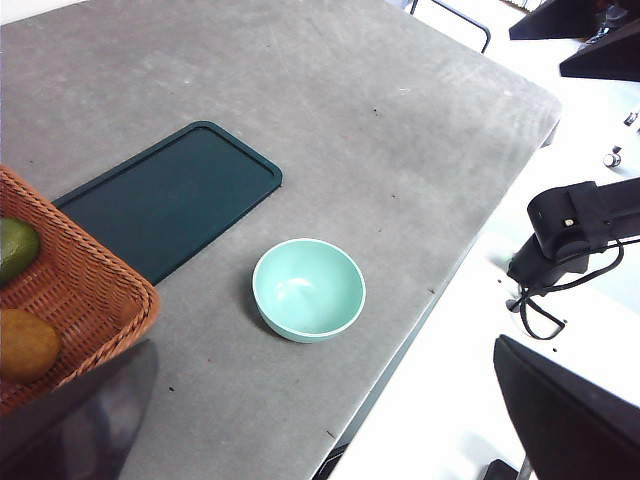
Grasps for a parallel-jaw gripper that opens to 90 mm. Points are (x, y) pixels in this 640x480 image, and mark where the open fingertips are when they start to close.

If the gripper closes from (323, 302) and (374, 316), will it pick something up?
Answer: Yes

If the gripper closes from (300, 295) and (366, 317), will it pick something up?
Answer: Yes

